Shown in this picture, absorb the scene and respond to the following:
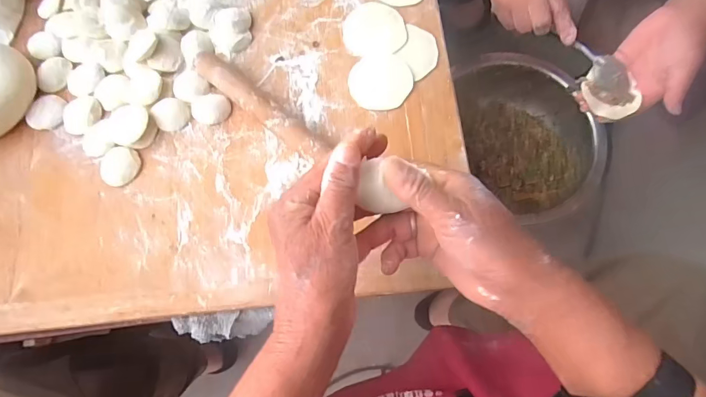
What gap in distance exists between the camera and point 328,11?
19.13 inches

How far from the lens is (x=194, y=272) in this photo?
0.397 metres

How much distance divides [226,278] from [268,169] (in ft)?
0.371

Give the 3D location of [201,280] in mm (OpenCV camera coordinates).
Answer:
(-140, 76, 394)

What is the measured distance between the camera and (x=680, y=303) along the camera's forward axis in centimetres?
41.3

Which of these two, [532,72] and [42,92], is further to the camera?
[532,72]

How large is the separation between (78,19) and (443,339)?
0.583 m

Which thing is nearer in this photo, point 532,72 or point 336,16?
point 336,16

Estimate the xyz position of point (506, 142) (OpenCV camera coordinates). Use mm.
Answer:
(255, -93, 684)

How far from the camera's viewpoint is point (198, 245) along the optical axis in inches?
15.93

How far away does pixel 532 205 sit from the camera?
652mm

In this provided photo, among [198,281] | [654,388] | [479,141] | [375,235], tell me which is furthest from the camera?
[479,141]

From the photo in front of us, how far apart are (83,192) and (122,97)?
0.108 meters

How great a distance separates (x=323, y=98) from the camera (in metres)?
0.449

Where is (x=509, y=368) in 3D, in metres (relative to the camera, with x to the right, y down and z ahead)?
(0.163, 0.177, 0.432)

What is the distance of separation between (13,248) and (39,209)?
0.135ft

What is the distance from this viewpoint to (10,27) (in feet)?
1.622

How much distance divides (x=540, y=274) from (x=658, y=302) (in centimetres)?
28.2

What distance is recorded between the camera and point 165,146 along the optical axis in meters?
0.438

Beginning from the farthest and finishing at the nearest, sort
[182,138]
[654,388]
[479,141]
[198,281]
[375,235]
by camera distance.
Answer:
[479,141]
[182,138]
[198,281]
[375,235]
[654,388]

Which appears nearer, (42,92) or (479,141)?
(42,92)

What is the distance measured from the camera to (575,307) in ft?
0.770

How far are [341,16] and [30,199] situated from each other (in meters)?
0.377
